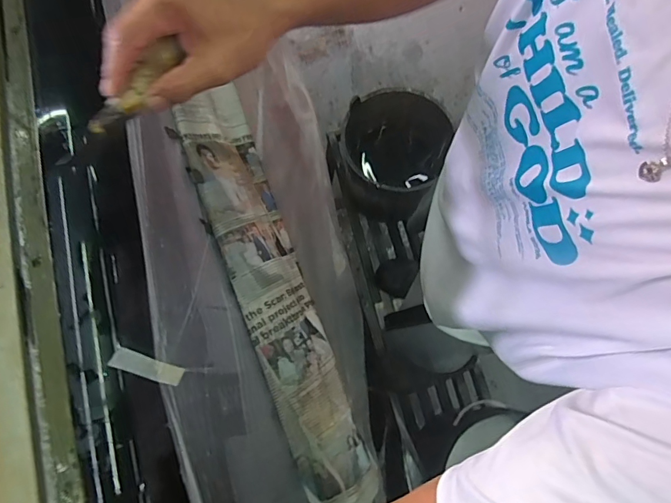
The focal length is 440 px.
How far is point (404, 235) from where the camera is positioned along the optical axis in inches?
51.79

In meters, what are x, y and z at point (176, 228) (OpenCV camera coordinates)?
(-0.180, -0.026, 0.502)

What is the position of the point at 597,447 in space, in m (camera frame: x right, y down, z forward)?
(0.124, 0.093, 0.210)

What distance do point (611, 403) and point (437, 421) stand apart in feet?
3.32

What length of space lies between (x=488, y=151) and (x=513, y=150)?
0.05m

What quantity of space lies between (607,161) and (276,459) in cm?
46.6

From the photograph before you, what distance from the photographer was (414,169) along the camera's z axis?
4.010 feet

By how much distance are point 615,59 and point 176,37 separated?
285mm

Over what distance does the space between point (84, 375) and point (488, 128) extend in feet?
1.33

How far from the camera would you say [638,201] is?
0.21 metres

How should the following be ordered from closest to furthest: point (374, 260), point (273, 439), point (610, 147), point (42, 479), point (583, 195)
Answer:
point (610, 147), point (583, 195), point (42, 479), point (273, 439), point (374, 260)

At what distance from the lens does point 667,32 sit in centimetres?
18.8

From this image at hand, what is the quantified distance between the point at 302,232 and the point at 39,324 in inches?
20.94

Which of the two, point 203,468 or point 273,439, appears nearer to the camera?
point 203,468

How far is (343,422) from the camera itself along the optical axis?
1.738ft

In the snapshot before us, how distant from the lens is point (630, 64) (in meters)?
0.20

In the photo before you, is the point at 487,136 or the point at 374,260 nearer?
the point at 487,136

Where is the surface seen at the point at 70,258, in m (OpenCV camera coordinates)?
(-0.248, 0.007, 0.415)

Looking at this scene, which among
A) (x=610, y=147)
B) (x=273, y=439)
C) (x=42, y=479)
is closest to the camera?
(x=610, y=147)

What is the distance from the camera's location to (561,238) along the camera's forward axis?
277 mm

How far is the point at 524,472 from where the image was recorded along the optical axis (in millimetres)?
229

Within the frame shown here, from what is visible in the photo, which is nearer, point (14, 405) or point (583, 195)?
point (583, 195)

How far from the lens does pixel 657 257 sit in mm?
207
